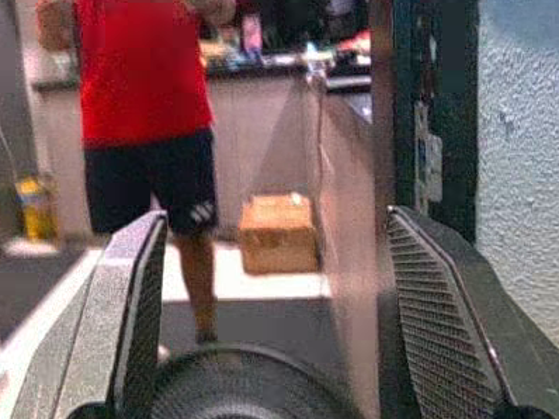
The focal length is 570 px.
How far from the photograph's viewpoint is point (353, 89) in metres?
1.07

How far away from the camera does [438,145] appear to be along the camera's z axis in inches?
12.80

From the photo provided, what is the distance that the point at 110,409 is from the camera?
0.07 m

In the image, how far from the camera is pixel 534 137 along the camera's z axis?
0.31 m

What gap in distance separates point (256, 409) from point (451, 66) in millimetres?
470

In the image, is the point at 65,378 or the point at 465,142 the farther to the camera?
the point at 465,142

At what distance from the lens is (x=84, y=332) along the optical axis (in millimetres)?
76

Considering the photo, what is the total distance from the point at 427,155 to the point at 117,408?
0.959 feet

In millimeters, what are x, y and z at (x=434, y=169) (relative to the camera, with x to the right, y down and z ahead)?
(88, -24, 335)

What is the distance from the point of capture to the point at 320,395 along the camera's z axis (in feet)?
2.09

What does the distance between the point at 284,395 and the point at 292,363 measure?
0.127 ft

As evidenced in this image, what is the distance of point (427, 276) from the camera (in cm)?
9.5

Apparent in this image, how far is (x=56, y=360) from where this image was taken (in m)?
0.07

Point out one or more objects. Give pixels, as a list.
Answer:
- red shirt (135,20)

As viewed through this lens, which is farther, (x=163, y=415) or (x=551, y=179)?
(x=163, y=415)

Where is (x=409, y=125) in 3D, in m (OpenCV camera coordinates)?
(0.076, -0.050, 0.341)

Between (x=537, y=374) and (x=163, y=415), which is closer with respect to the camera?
(x=537, y=374)

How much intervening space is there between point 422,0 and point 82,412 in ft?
0.95
